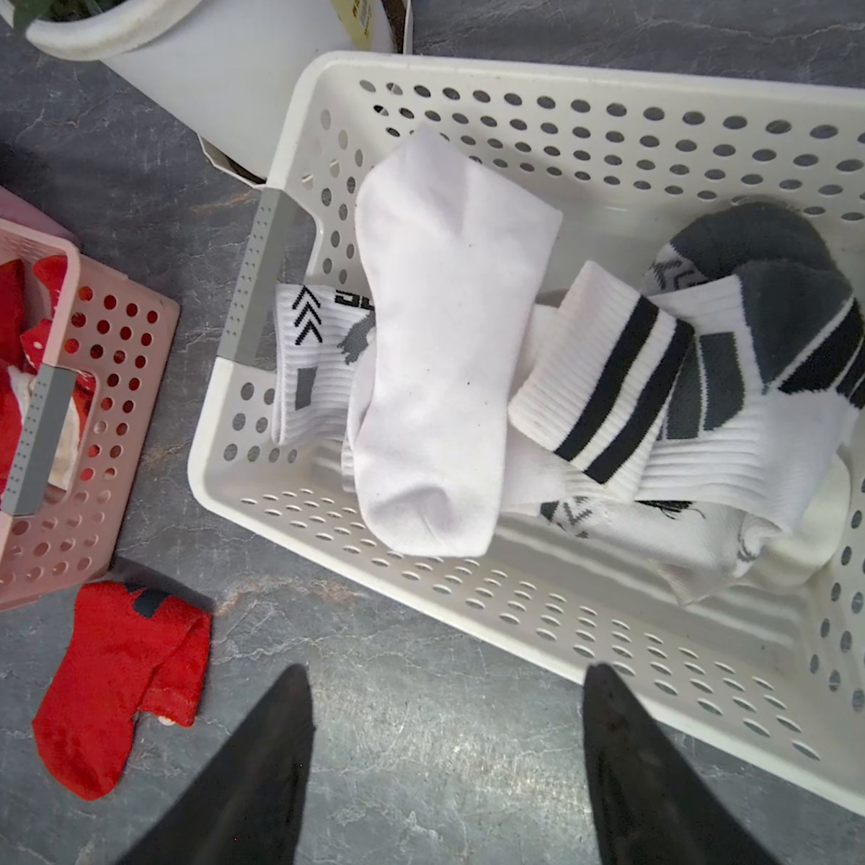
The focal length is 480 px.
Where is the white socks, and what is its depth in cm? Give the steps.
Position in the image: (445, 336)
Endpoints: (385, 545), (469, 160)
Apparent size = sqrt((469 - 385)**2 + (545 - 160)**2) = 394 px
Actual size ~ 16.1 cm
Depth = focal length * actual size / apparent size = 480 * 16.1 / 394 = 19.6 cm
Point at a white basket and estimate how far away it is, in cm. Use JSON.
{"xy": [646, 78], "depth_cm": 18.1}
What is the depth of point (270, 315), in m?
0.24
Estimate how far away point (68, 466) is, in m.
0.29
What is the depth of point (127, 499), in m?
0.34
